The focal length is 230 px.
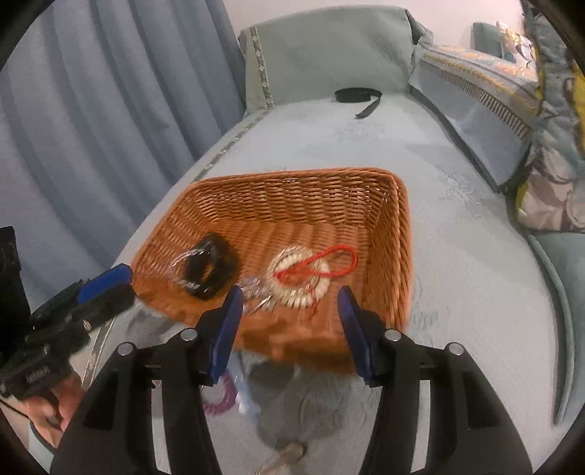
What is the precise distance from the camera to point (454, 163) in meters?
0.32

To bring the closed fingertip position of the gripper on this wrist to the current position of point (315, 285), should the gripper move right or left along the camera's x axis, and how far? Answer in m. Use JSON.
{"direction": "right", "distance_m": 0.020}

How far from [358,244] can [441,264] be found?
96mm

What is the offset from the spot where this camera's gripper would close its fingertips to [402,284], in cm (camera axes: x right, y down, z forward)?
(7.1, -0.6, 0.2)

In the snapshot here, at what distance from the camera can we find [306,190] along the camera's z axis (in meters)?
0.25

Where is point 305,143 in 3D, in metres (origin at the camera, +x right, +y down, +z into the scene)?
(0.032, -0.209, 0.470)

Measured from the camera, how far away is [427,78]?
52.6 centimetres

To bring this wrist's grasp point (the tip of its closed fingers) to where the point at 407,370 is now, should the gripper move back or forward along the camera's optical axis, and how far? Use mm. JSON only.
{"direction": "back", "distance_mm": 73}

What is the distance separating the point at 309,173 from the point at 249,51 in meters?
0.97

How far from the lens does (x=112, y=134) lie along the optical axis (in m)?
0.41

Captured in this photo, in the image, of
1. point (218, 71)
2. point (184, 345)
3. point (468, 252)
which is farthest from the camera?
point (218, 71)

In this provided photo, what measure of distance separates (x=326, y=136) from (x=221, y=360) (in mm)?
502

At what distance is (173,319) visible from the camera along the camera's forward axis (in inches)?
6.49

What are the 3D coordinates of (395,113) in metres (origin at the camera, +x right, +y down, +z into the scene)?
(0.301, -0.362, 0.532)

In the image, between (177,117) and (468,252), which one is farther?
(177,117)

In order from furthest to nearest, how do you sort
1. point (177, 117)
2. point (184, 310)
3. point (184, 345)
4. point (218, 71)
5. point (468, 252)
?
1. point (218, 71)
2. point (177, 117)
3. point (468, 252)
4. point (184, 310)
5. point (184, 345)

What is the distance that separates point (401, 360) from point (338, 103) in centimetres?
83.7

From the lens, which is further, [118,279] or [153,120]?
[153,120]

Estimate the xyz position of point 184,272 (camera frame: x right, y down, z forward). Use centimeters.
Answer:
(-11.5, 3.8, 22.2)

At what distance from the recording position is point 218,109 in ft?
2.64

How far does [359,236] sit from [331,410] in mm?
174

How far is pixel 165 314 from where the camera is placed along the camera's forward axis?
0.557ft

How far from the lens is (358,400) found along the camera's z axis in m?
0.14

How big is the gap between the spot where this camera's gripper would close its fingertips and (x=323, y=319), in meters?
0.07

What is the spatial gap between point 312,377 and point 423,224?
0.687ft

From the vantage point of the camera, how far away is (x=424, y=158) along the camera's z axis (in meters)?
0.34

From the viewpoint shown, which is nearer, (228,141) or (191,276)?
(191,276)
